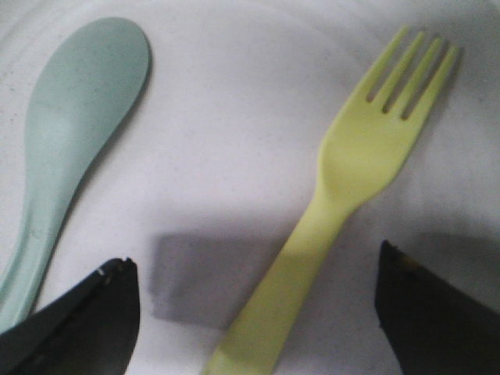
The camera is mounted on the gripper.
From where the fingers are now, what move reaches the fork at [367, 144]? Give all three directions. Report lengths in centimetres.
right: 3.4 centimeters, up: 3.8 centimeters, forward: 1.9 centimeters
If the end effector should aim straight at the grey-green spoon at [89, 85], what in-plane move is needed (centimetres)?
left: 5.5 centimeters, up: 5.5 centimeters
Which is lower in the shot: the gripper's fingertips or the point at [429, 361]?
the point at [429, 361]
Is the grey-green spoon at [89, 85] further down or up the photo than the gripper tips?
up
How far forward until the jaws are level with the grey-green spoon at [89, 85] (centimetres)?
approximately 3.0 centimeters
